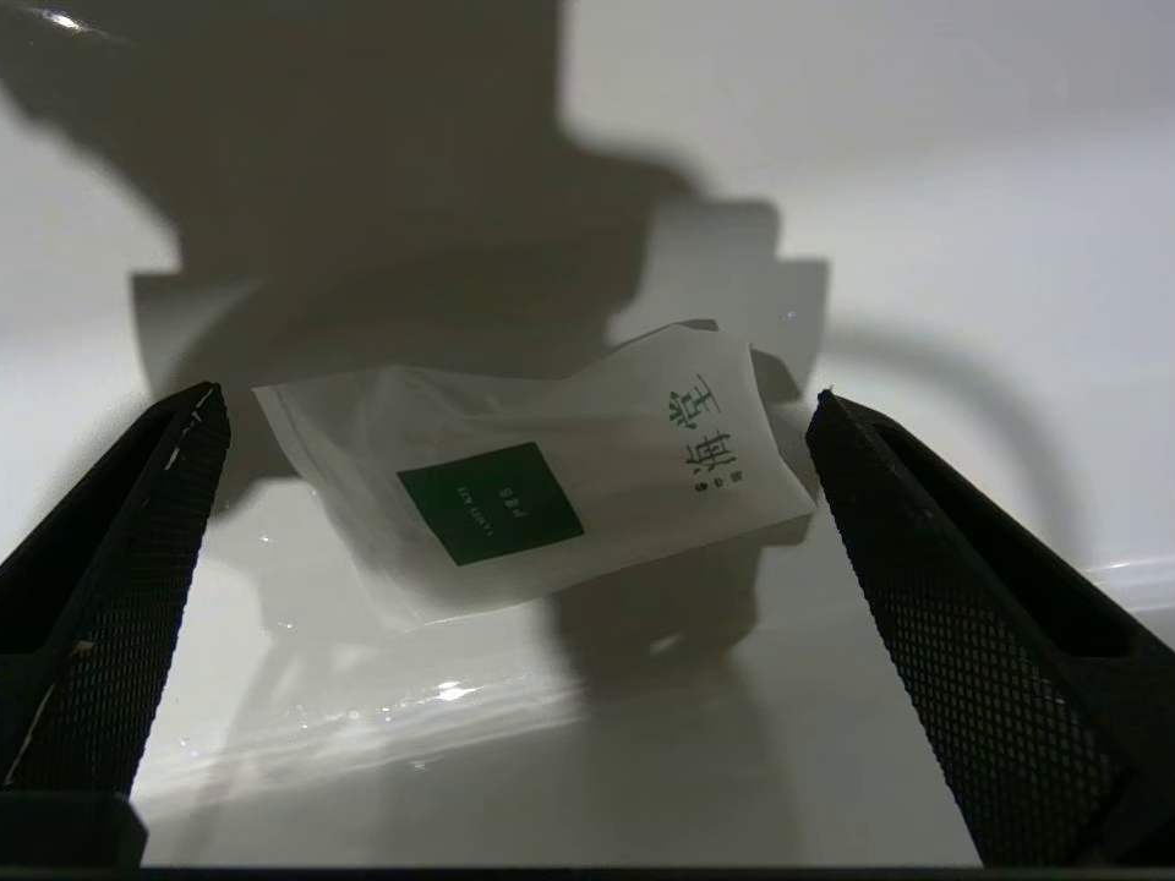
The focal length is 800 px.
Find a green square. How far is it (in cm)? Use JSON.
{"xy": [488, 497], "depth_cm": 14.8}
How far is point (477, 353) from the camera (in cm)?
15.6
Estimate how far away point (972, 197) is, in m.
0.150
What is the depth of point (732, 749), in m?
0.184
